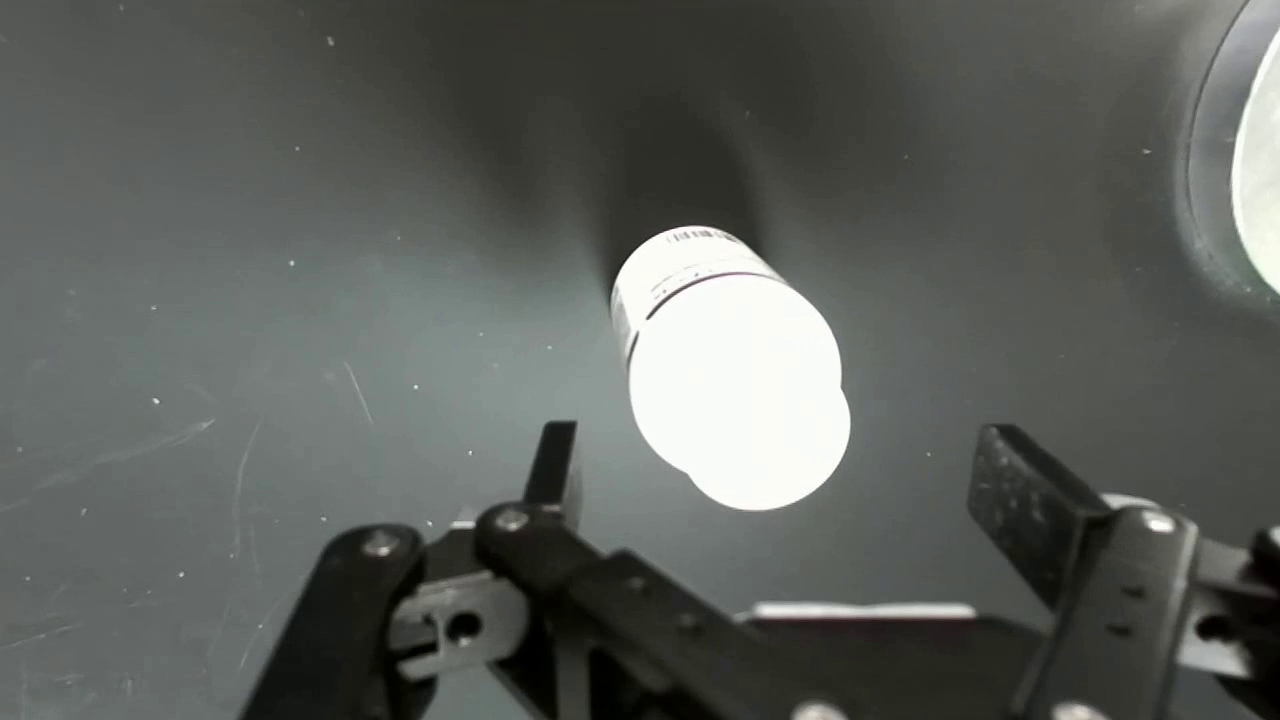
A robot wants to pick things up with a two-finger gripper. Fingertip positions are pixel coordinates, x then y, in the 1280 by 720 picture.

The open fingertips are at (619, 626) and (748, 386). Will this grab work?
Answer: No

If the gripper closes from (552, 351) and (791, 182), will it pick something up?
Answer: No

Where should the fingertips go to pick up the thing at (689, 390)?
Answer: [[602, 438], [853, 296]]

